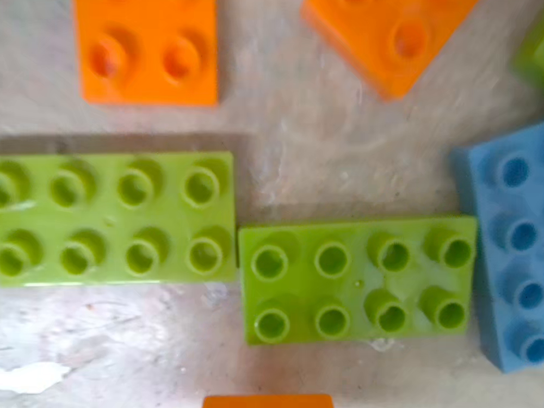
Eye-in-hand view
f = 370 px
### If a strip of tape covers one side edge of the picture far enough to hide the blue brick at pixel 526,178 but not the lime green brick at pixel 374,277, which edge is it on: right or left?
Right

### Is the lime green brick at pixel 374,277's pixel column index in the image higher than the blue brick at pixel 526,178's?
No

